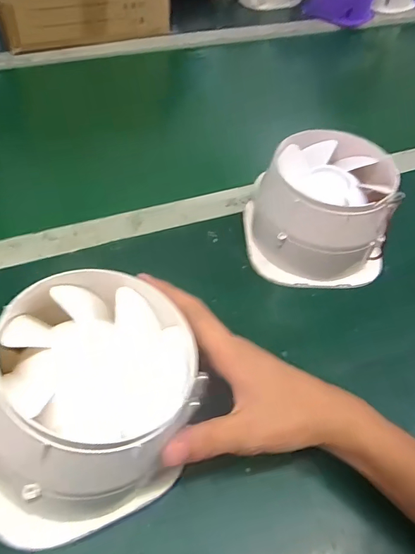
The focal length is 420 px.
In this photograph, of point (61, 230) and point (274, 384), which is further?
point (61, 230)

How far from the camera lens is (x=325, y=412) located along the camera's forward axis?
0.28 metres

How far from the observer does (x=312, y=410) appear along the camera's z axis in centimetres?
28.3

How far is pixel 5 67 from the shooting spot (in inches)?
26.32

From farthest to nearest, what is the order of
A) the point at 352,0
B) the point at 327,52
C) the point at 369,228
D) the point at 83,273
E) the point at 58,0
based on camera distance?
1. the point at 327,52
2. the point at 352,0
3. the point at 58,0
4. the point at 369,228
5. the point at 83,273

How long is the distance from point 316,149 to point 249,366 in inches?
9.58

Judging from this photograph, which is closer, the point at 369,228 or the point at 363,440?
the point at 363,440

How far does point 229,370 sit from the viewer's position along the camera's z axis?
28.0 cm

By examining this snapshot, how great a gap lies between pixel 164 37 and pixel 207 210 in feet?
1.53

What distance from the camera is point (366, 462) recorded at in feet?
0.92

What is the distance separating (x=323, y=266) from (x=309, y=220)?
0.226 ft

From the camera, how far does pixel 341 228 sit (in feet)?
1.21

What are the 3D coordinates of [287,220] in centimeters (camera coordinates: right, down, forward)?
(7.3, -5.2, 38.4)

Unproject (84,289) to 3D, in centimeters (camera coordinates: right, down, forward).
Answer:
(-8.2, 0.8, 27.6)

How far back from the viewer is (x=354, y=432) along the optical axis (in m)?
0.28

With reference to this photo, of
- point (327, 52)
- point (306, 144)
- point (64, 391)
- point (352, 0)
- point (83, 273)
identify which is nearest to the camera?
point (64, 391)

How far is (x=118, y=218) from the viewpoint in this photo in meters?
0.45

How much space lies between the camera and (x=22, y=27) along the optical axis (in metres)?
0.63

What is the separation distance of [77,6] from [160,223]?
452mm

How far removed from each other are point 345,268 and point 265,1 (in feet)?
2.28

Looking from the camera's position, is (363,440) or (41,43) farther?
(41,43)

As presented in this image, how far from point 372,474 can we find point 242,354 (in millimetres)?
110

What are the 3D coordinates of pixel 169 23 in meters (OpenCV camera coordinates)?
(-0.070, -0.464, 0.738)
